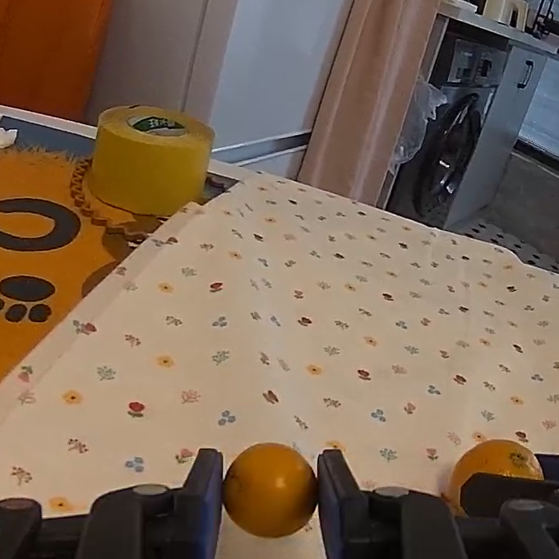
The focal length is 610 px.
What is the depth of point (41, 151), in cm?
43.0
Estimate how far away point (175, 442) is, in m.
0.232
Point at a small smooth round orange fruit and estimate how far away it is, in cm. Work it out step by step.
Location: (268, 489)
Edges: (270, 443), (270, 538)
Apparent size = 538 − 443 = 95 px
Physical size ≈ 2.2 cm
Distance from the camera = focal length × physical size / apparent size = 610 × 2.2 / 95 = 14.1 cm
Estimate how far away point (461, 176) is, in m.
2.075
